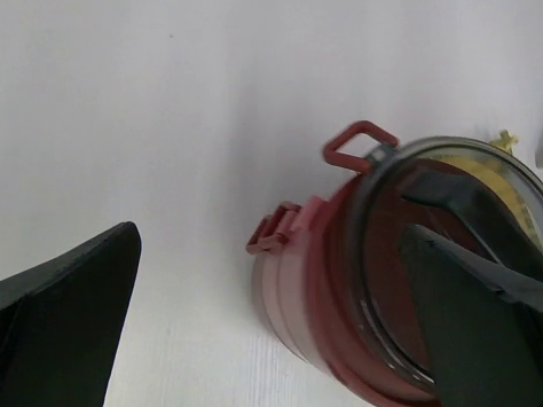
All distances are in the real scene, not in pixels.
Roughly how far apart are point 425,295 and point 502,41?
0.572m

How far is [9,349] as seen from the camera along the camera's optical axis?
8.0cm

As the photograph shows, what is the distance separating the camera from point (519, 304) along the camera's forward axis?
83 millimetres

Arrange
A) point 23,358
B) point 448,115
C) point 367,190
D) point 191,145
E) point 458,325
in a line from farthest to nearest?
1. point 448,115
2. point 191,145
3. point 367,190
4. point 458,325
5. point 23,358

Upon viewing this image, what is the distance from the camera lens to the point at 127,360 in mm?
435

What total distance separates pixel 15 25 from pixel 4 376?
50.6 cm

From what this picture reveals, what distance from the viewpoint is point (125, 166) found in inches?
18.35

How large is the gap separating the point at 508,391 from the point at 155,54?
0.487 metres

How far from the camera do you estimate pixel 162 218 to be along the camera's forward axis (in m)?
0.463

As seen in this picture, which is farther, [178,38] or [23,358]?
[178,38]

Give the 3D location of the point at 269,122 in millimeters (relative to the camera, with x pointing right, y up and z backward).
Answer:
(-2, 92, -502)

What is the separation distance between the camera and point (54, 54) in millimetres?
474

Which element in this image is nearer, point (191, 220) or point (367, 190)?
point (367, 190)

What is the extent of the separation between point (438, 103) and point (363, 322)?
40.1 cm

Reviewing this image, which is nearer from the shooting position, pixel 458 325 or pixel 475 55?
pixel 458 325

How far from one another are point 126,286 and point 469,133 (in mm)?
509

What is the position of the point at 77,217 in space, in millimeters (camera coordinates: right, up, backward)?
(-194, -13, -449)

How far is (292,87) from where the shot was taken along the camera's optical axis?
0.515 m

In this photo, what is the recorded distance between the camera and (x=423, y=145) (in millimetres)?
253

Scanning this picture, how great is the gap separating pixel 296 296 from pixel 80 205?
0.944 feet

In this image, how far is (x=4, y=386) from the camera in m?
0.079

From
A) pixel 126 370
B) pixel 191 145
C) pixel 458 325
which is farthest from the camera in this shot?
pixel 191 145

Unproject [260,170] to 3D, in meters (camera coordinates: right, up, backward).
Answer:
(-0.012, 0.037, -0.490)
